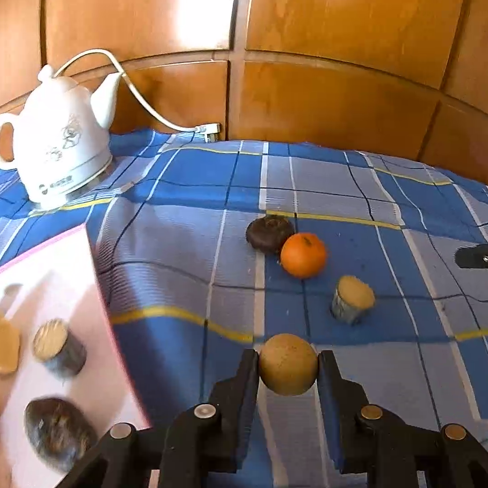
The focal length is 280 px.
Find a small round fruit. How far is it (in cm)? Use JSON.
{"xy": [302, 253], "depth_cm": 22.4}
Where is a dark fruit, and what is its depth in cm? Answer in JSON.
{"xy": [266, 233], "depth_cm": 24.8}
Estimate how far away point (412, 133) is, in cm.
45.4
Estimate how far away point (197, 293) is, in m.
0.204
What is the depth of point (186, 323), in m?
0.173
